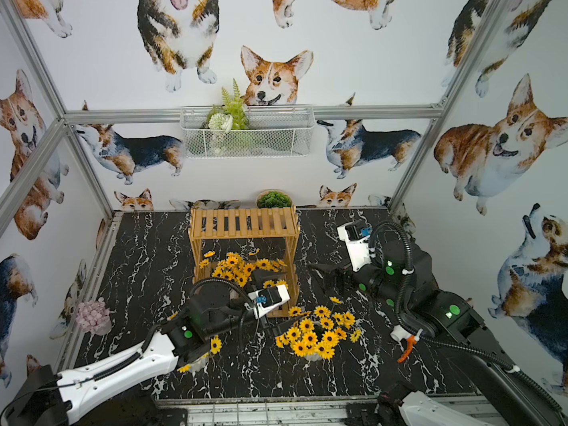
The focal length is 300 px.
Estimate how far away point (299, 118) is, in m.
0.942
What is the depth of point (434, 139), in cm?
101.1
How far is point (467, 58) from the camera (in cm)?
83.4
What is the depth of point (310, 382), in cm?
82.2
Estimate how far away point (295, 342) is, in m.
0.749
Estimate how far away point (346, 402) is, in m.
0.795
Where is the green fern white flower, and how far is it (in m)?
(228, 116), 0.828 m
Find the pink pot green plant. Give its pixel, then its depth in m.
(269, 198), 1.112 m
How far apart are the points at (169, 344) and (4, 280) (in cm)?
46.1
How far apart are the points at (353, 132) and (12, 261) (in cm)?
107.3
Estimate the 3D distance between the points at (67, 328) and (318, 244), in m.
0.910
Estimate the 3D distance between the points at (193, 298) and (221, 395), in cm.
41.6
